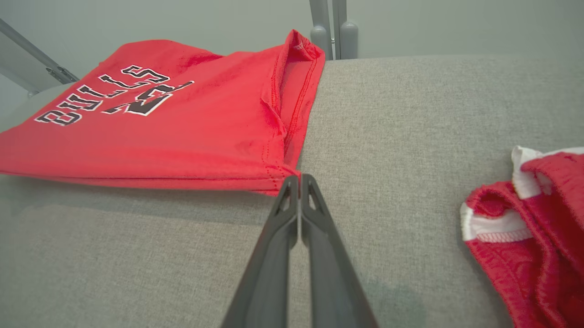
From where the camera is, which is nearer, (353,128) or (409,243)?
(409,243)

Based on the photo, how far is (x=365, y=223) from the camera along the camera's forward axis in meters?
0.17

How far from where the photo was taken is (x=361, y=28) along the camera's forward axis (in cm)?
50.8

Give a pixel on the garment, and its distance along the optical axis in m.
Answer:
(182, 131), 0.220 m

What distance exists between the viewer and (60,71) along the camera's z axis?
812 mm

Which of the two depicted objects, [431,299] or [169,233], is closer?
[431,299]

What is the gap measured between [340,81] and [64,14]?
859 mm

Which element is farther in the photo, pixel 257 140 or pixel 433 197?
pixel 257 140

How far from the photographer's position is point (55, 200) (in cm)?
24.8

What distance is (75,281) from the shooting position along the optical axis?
0.19 m

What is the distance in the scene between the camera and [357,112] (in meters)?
0.22

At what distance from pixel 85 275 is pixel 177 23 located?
0.62 meters

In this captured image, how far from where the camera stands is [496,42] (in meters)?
0.47

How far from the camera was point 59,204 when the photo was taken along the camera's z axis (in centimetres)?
24.4

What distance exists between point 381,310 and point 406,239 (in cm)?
4.8

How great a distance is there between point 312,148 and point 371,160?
0.05 m

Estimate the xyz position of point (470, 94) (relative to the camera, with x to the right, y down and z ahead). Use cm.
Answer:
(16.8, -6.5, 20.7)

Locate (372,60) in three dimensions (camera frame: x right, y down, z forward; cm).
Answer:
(9.6, -12.2, 26.4)
